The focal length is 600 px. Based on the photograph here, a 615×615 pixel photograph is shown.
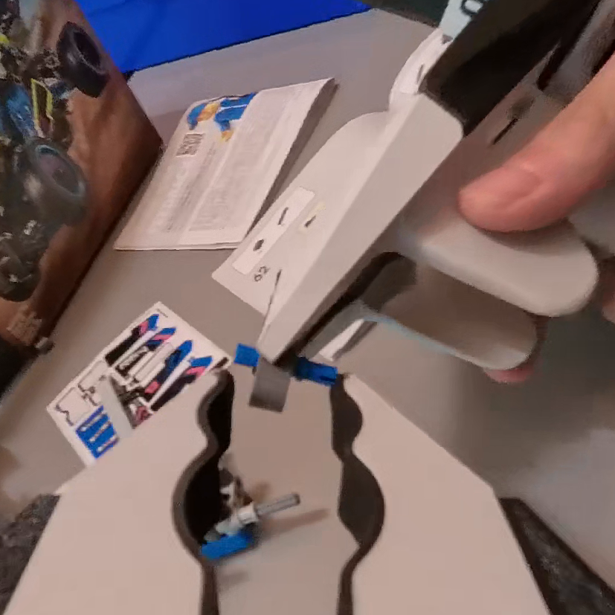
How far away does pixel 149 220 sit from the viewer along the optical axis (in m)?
0.393

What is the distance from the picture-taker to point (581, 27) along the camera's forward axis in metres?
0.164

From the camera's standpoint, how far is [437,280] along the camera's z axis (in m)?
0.175

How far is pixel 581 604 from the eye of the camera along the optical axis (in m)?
0.073

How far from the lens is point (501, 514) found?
0.089 meters

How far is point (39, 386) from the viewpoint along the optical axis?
32.8 cm
